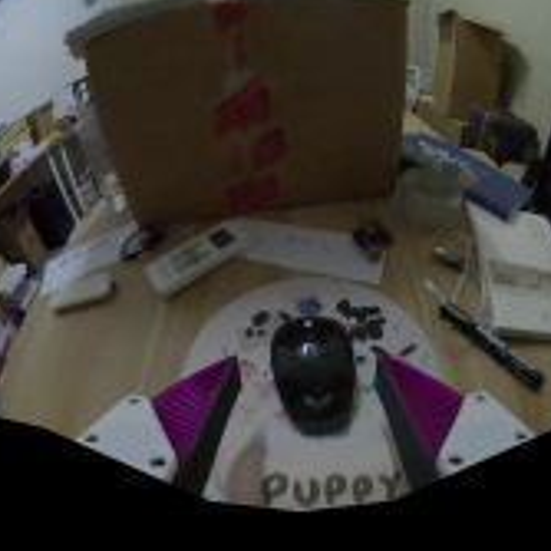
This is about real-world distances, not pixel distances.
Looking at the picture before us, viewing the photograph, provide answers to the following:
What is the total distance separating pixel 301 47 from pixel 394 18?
5.13 inches

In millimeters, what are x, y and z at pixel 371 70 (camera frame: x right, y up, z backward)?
(114, 252, -277)

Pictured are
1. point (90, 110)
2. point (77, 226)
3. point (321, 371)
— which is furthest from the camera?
point (77, 226)

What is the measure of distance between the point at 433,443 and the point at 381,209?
384 mm

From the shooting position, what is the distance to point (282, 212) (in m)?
0.422

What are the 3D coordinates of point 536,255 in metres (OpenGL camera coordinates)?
(0.354, 0.017, -0.271)

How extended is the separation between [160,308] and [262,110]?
266 millimetres

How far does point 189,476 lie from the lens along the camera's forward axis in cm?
7.3

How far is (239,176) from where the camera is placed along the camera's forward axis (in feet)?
1.241

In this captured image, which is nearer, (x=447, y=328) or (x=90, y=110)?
(x=447, y=328)

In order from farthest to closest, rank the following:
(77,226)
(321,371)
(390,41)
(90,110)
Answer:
(77,226)
(90,110)
(390,41)
(321,371)

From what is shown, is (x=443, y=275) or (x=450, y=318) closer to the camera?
(x=450, y=318)

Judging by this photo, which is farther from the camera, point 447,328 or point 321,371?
point 447,328

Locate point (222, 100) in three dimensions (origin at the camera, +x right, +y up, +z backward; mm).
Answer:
(-68, 207, -297)

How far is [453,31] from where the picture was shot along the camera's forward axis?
1.125 m

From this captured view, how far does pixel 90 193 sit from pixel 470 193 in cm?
277.3

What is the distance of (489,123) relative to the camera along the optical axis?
1.108 m

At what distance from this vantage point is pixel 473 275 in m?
0.293

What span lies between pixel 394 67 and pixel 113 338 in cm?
47.8

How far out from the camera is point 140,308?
12.68 inches

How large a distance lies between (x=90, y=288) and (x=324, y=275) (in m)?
0.313

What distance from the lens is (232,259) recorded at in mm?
363

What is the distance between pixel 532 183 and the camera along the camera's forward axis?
73.3 centimetres
